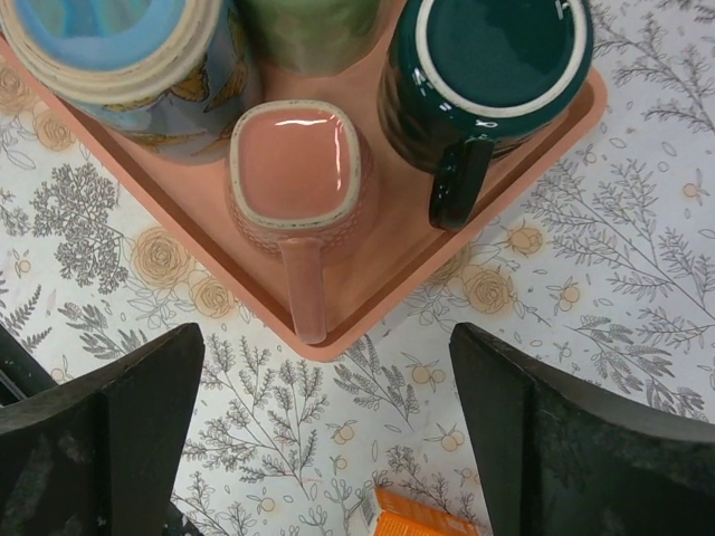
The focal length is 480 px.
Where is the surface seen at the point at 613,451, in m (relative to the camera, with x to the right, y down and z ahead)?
(0.034, 0.025, 0.066)

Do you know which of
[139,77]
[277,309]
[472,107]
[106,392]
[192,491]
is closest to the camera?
[106,392]

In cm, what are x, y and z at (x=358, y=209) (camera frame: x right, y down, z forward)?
(0.0, -2.4, 19.6)

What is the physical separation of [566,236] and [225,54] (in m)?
0.227

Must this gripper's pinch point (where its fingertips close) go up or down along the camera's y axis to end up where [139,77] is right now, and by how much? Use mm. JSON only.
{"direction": "up", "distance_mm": 89}

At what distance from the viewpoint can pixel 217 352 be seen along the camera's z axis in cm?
30.2

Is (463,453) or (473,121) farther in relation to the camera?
(463,453)

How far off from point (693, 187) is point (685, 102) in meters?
0.053

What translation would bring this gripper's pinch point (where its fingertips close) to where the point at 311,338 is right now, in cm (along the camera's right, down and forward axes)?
(-1.3, 1.5, 8.7)

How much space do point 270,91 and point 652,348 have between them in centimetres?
28.5

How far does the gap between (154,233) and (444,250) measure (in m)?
0.179

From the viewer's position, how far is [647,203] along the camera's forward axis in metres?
0.310

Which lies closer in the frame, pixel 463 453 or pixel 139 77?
pixel 139 77

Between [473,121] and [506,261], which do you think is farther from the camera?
[506,261]

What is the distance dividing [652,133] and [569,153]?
5.3cm

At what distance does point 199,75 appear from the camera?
0.184 m

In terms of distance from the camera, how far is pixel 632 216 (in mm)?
310

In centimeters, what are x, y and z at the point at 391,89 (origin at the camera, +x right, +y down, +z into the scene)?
(1.6, -8.5, 23.4)

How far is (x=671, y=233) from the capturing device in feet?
1.020

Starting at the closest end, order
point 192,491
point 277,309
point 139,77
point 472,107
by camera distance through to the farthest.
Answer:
point 139,77 < point 472,107 < point 277,309 < point 192,491

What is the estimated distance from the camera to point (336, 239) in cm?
20.5

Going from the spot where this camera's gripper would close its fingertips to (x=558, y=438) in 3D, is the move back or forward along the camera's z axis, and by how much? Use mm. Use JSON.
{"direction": "back", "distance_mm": 66}

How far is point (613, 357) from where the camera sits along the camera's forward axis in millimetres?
311

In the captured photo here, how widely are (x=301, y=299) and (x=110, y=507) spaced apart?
130 millimetres

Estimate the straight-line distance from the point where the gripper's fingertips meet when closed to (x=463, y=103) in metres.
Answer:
0.115

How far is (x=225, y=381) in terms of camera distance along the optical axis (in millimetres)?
302

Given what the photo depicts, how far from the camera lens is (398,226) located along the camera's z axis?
0.289 m
